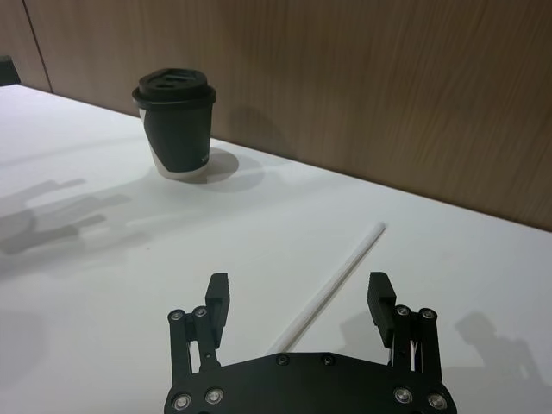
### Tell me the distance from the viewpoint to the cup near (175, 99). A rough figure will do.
34 centimeters.

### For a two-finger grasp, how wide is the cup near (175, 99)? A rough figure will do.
7 centimeters.

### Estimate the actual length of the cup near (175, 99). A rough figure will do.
12 centimeters.

